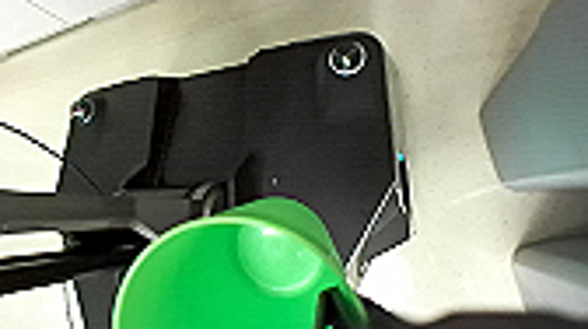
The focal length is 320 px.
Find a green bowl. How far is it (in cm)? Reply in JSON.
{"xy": [236, 271], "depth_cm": 18.4}
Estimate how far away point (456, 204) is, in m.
0.66
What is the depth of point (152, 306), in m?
0.14
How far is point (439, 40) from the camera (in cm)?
72.3
